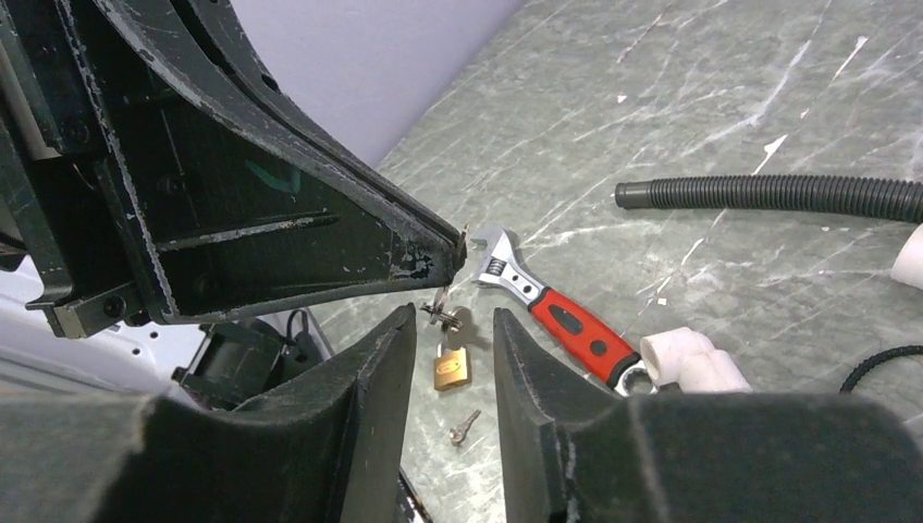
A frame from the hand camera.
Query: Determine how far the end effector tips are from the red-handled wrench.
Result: about 25.0cm
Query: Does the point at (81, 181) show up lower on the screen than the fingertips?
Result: no
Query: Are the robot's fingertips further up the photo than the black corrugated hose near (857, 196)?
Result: no
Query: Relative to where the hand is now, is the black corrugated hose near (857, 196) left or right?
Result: right
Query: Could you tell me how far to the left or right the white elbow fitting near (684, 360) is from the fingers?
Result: 14.5cm right
